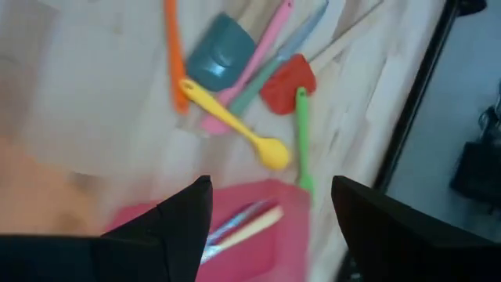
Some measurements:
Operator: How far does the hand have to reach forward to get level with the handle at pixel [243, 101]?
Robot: Approx. 24.0 cm.
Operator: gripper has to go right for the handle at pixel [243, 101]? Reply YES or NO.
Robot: NO.
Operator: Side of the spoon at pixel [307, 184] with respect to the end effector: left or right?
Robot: Right.
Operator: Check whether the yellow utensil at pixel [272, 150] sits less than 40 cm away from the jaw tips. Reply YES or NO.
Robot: YES.
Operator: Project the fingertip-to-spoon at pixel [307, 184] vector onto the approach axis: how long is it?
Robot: Approx. 27.0 cm.
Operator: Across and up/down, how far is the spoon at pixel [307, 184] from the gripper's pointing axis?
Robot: 8.2 cm right and 15.6 cm down.
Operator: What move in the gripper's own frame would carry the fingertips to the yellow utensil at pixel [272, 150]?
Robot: 2.0 cm right, 8.4 cm down and 24.4 cm forward.
